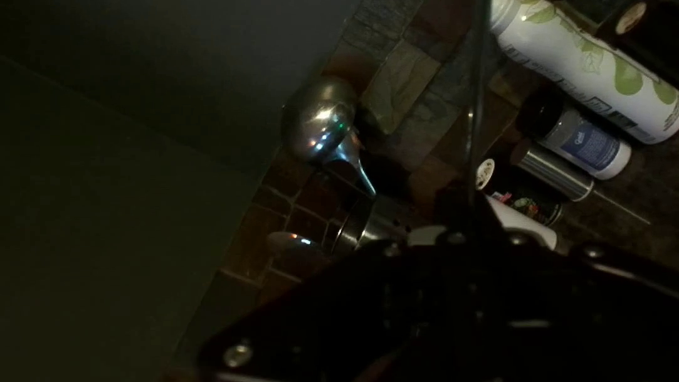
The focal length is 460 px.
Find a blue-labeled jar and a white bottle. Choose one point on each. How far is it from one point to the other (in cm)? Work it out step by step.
Blue-labeled jar: pixel (550, 121), depth ≈ 42.0 cm
White bottle: pixel (604, 78), depth ≈ 37.8 cm
Offset in the image plane ≈ 4.1 cm
Depth offset = 42.0 - 37.8 = 4.2 cm
Straight-line distance = √(offset in the image plane² + depth offset²) = √(4.1² + 4.2²) = 5.9 cm
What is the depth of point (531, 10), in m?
0.363
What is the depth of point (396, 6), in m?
0.418
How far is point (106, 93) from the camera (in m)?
0.539
